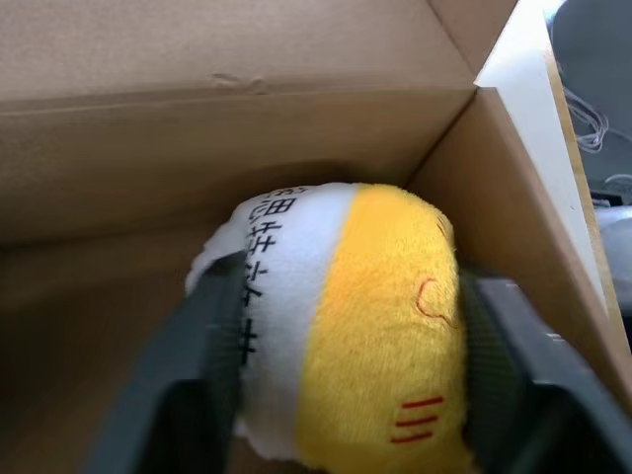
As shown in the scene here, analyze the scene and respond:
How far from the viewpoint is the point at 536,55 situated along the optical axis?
0.19 meters

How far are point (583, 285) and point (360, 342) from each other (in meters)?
0.05

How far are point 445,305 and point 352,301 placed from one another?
0.062ft

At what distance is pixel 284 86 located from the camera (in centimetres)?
8.0

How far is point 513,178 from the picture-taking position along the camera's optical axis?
91 mm

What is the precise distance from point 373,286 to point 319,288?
11 mm

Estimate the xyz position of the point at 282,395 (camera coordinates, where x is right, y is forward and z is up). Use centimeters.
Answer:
(-0.6, 7.6, -3.1)

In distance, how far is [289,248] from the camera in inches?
3.32

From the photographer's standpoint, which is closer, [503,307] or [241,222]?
[503,307]

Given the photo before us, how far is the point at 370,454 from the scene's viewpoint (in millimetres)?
73

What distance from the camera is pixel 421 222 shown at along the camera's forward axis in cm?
8.6

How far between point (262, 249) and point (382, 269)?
27 millimetres

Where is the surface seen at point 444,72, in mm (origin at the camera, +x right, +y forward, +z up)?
(32, 95, 41)

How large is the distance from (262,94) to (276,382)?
5.8cm

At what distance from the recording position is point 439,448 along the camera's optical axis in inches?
2.95

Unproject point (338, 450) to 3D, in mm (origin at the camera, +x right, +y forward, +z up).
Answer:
(4, 74, -41)

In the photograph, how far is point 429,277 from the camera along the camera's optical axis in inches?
3.12

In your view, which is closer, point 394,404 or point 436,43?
point 394,404

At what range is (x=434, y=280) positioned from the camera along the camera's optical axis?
3.12 inches

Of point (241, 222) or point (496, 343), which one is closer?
point (496, 343)
